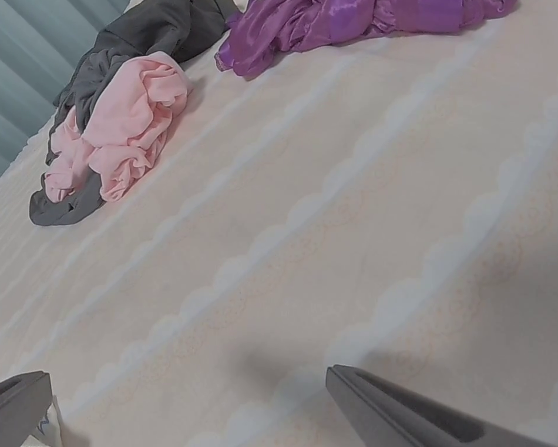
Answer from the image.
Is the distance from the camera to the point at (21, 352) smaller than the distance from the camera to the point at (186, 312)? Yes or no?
No.
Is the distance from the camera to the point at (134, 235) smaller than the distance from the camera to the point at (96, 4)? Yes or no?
Yes.
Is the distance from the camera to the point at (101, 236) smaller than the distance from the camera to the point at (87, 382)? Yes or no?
No.
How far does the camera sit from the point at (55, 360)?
196mm.
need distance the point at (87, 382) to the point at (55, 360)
54mm.
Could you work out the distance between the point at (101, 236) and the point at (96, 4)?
1464mm.
